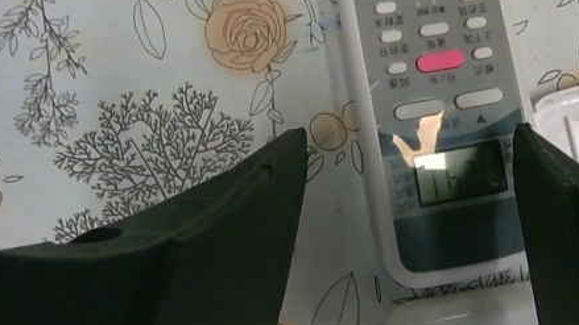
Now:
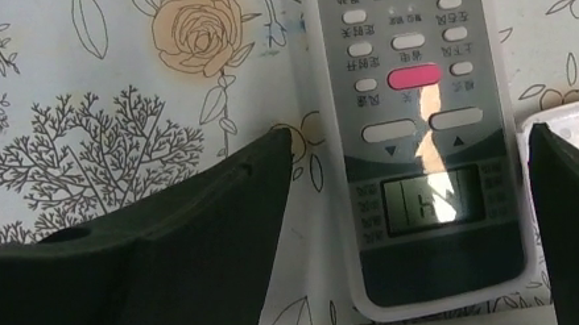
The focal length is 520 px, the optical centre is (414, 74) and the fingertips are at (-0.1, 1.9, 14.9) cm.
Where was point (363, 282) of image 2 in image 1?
[397, 249]
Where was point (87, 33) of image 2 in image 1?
[147, 37]
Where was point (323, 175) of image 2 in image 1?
[363, 157]
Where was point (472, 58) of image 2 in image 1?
[491, 44]
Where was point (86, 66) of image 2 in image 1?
[146, 66]
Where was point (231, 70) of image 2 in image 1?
[277, 65]
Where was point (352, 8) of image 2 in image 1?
[384, 1]
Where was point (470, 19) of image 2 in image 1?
[488, 10]
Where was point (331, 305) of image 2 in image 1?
[376, 281]
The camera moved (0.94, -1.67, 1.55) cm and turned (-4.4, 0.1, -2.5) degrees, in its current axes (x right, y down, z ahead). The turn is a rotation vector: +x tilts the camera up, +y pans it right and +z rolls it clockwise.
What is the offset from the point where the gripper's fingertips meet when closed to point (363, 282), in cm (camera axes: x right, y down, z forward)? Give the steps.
Same point in image 1: (397, 249)
Lens distortion: small
Without the rotation = (397, 249) rotated by (4.4, -0.1, 2.5) degrees = (390, 205)
Disparity in y = 205 - 282 = -77 px
Pixels from centre = 205 - 74 = 131 px
Depth = (focal length × move down - pixels from centre × move ahead) / disparity = (520 × (-1.67) - 131 × 1.55) / (-77) = (-868.4 - 203.05) / (-77) = -1071.45 / (-77) = 13.9 cm
Right of the camera = (x - centre x) × depth / focal length = (363 - 414) × 13.9 / 520 = -1.4 cm
Down from the camera = (y - centre y) × depth / focal length = (282 - 74) × 13.9 / 520 = 5.6 cm
Offset = (right, down, depth) - fingertips = (-1.4, 5.6, 13.9) - (-0.1, 1.9, 14.9) = (-1.3, 3.7, -1.0) cm
Would the fingertips close on that exact spot? maybe
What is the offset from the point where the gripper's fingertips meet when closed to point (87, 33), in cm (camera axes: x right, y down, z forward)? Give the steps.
Same point in image 1: (147, 37)
Lens distortion: small
Without the rotation = (147, 37) rotated by (4.4, -0.1, 2.5) degrees = (146, -15)
Disparity in x = 146 - 87 = 59 px
Pixels from centre = 146 - 414 = -268 px
Depth = (focal length × move right - pixels from centre × move ahead) / disparity = (520 × 0.94 - (-268) × 1.55) / 59 = (488.8 - (-415.4)) / 59 = 904.2 / 59 = 15.3 cm
Right of the camera = (x - centre x) × depth / focal length = (87 - 414) × 15.3 / 520 = -9.6 cm
Down from the camera = (y - centre y) × depth / focal length = (33 - 74) × 15.3 / 520 = -1.2 cm
Offset = (right, down, depth) - fingertips = (-9.6, -1.2, 15.3) - (-0.1, 1.9, 14.9) = (-9.5, -3.1, 0.4) cm
Would the fingertips close on that exact spot? no
